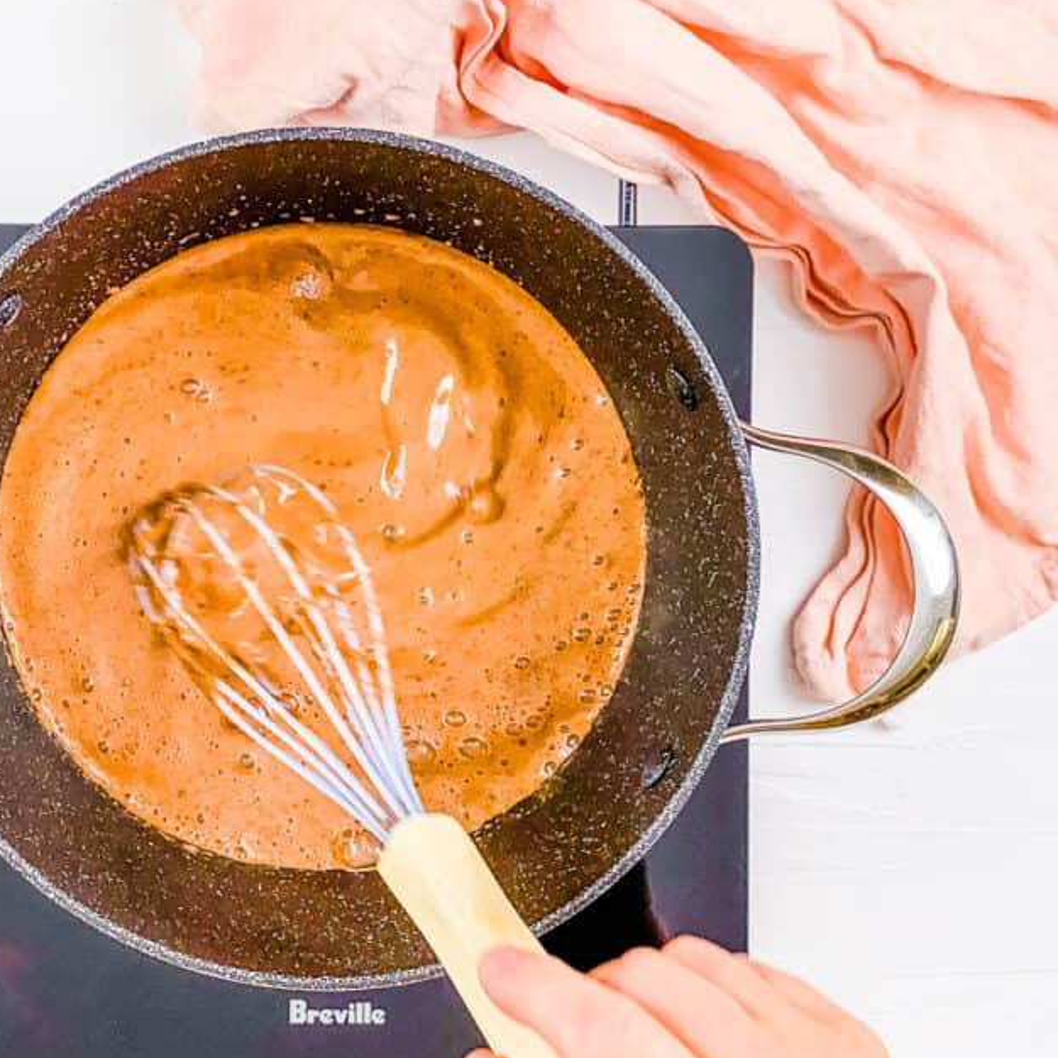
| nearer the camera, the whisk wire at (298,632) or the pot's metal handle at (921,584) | The pot's metal handle. |
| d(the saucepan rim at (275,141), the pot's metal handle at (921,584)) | 24 cm. |
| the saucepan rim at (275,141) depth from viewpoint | 72 cm. |
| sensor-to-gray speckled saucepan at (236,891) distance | 81 cm. |
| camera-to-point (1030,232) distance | 82 cm. |
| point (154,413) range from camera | 83 cm. |
